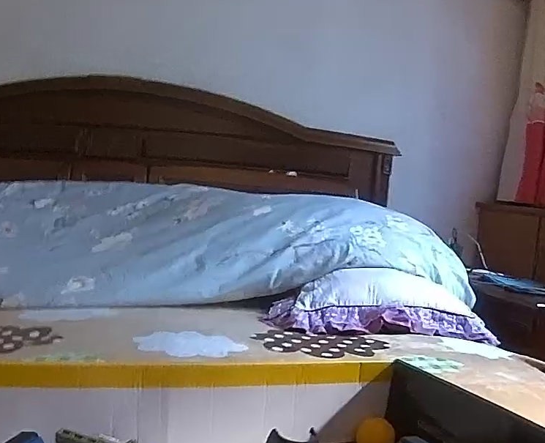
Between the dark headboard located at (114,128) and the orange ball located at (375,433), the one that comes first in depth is the orange ball.
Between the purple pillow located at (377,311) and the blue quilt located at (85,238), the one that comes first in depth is the purple pillow.
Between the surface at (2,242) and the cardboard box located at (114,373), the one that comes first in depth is the cardboard box located at (114,373).
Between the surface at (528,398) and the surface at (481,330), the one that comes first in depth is the surface at (528,398).
